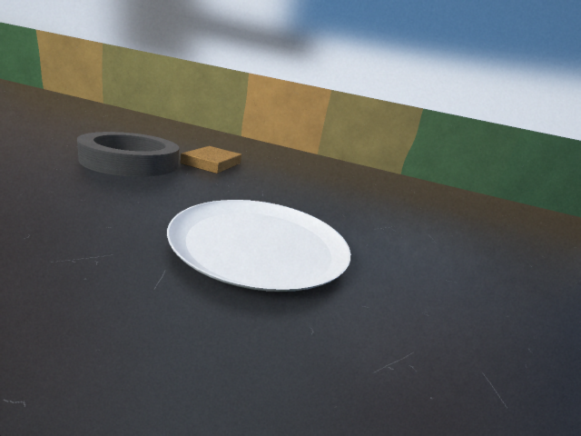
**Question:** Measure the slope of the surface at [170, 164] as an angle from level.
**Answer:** 90 degrees

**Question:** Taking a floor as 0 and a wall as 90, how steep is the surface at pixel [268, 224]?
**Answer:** 0 degrees

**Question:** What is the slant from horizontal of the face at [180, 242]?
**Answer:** 24 degrees

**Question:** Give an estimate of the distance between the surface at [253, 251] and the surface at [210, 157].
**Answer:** 21.9cm

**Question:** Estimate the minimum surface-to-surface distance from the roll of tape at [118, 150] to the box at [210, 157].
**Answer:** 0.4cm

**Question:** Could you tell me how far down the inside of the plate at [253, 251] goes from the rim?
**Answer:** 0.8cm

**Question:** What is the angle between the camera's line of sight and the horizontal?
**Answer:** 23 degrees

